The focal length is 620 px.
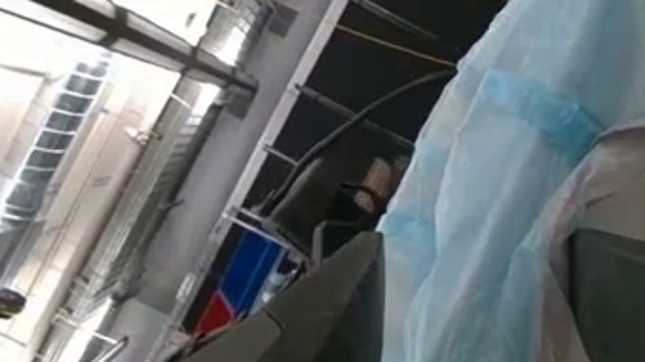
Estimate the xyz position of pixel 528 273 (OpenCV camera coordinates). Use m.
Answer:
(0.037, 0.017, 0.108)

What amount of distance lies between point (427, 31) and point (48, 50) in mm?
2514

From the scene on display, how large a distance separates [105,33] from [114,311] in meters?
3.02

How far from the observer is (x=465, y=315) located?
113 mm

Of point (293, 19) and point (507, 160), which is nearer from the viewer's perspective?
point (507, 160)

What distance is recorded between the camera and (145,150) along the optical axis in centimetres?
504.1

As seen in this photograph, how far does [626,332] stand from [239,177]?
496.4 centimetres

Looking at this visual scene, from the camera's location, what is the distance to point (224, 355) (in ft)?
0.22

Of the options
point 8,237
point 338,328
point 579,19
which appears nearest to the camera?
point 338,328

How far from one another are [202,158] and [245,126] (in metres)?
0.46

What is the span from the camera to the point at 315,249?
0.41 meters

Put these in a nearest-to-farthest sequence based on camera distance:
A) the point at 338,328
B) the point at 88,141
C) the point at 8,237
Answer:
1. the point at 338,328
2. the point at 8,237
3. the point at 88,141

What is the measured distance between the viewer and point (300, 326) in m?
0.07

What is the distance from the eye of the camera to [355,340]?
0.266 ft

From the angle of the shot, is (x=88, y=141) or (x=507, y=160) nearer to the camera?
(x=507, y=160)

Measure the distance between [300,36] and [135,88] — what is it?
128.5 centimetres

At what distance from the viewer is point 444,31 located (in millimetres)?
4447

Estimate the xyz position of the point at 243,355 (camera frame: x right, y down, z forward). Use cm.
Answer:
(-0.8, 1.8, 6.6)

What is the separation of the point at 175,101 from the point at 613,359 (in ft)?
16.64

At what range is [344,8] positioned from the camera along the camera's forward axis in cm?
468.0

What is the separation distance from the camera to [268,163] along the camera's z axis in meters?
4.81

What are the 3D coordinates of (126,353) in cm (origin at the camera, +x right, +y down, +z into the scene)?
(-155.6, 139.0, 532.6)

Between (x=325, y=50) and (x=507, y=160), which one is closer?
(x=507, y=160)
